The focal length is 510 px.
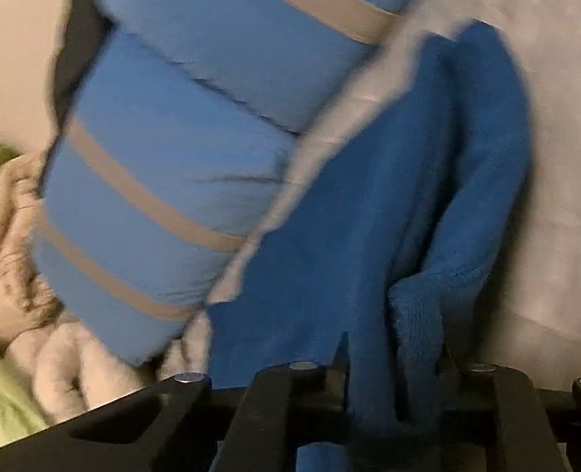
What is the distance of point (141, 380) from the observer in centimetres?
93.5

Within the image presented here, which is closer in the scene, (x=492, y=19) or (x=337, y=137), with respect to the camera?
(x=492, y=19)

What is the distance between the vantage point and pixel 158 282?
2.609 ft

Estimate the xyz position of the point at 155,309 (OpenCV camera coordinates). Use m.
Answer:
(-0.227, 0.121, 0.841)

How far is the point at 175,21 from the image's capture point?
52.3 centimetres

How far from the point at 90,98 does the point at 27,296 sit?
1.618ft

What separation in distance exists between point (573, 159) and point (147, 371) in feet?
3.015

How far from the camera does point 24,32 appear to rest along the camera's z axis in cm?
93.2

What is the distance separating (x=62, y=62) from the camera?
0.688 m

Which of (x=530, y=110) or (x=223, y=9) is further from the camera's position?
(x=223, y=9)

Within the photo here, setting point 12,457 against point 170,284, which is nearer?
point 12,457

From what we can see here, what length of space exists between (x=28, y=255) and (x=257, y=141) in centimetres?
65.4

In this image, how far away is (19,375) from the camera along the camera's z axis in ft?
2.863

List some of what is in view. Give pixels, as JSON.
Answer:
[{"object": "garment", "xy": [437, 180]}]

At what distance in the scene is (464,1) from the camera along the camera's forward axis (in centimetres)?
34.6

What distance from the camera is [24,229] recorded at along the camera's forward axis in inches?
39.83

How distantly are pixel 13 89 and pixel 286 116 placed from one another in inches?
32.00

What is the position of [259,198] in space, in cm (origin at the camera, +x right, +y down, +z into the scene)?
(-4.0, -4.7, 65.8)
